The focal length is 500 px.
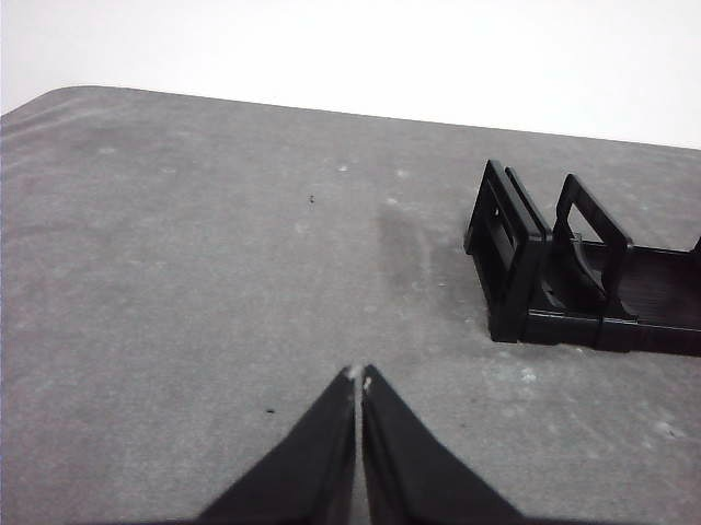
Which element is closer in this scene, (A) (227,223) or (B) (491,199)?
(B) (491,199)

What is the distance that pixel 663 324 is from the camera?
323 mm

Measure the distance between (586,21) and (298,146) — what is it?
414 mm

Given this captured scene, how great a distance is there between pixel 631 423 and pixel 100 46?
28.91 inches

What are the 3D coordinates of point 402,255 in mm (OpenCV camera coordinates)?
(35, -6, 398)

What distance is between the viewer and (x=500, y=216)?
14.24 inches

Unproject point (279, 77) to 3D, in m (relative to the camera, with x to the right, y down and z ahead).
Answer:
(-0.109, -0.257, 0.687)

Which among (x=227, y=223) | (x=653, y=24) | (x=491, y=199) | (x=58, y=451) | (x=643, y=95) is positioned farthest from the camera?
(x=643, y=95)

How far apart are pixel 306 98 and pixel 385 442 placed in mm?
675

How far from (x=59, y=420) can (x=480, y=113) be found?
2.106 feet

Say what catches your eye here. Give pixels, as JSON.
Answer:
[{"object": "black rack", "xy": [548, 280]}]

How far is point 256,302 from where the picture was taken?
12.92 inches

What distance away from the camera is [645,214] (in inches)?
20.46

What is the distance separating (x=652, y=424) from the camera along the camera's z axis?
27.7 cm

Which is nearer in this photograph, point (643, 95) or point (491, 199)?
point (491, 199)

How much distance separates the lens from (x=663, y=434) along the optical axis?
0.893 ft

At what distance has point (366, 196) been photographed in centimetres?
48.4

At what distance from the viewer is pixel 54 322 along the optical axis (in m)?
0.29
